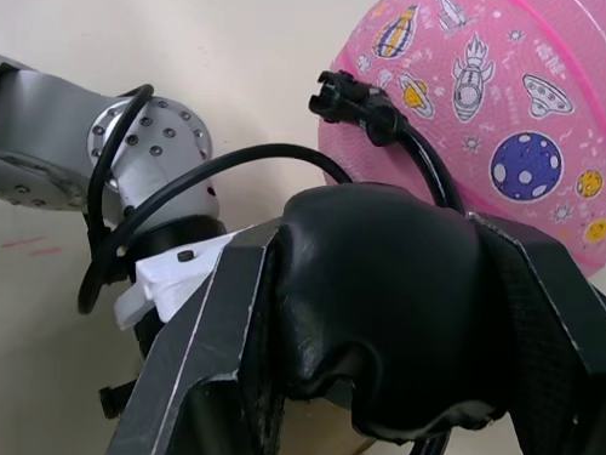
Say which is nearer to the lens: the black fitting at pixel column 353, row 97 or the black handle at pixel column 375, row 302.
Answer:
The black handle.
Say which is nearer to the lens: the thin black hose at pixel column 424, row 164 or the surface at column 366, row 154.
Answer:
The thin black hose at pixel column 424, row 164.
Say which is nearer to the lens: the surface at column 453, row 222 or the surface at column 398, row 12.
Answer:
The surface at column 453, row 222.
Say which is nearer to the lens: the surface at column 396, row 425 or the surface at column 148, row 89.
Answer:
The surface at column 396, row 425.
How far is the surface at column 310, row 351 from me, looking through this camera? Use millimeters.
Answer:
About 66 mm.
